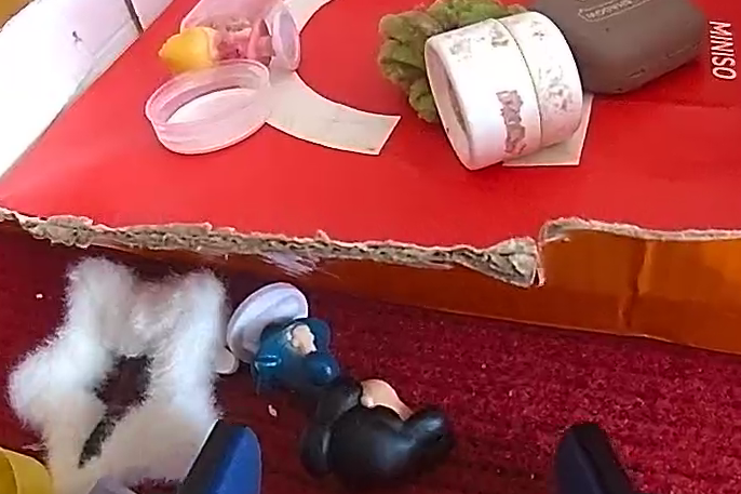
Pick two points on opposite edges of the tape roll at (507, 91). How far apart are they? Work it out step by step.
Physical span ≈ 3.4 cm
Edges: (486, 22), (526, 155)
Span in pixels = √((526 - 486)² + (155 - 22)²) = 139 px
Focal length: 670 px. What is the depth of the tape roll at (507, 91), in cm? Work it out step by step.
Distance = focal length · physical span / span in pixels = 670 · 3.4 / 139 = 16.4 cm
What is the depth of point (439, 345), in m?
0.149
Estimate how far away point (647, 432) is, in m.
0.127
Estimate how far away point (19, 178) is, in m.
0.208
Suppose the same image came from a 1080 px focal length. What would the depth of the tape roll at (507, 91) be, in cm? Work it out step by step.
Distance = focal length · physical span / span in pixels = 1080 · 3.4 / 139 = 26.4 cm
